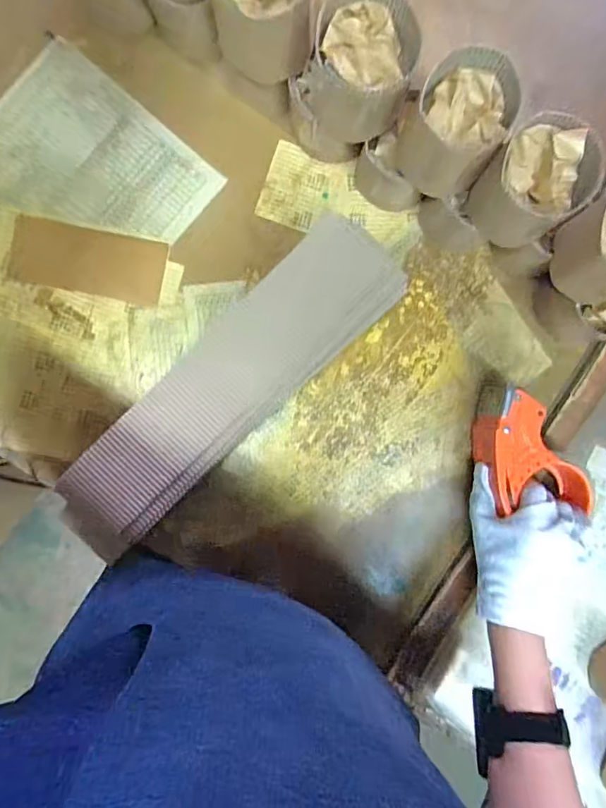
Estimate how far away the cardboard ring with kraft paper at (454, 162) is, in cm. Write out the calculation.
Edges: (499, 51), (420, 193)
Physical size ~ 13.3 cm
Size in pixels = sqrt((499 - 420)**2 + (193 - 51)**2) = 162 px
Focal length ~ 490 px
Distance from the camera = focal length * physical size / size in pixels = 490 * 13.3 / 162 = 40.2 cm
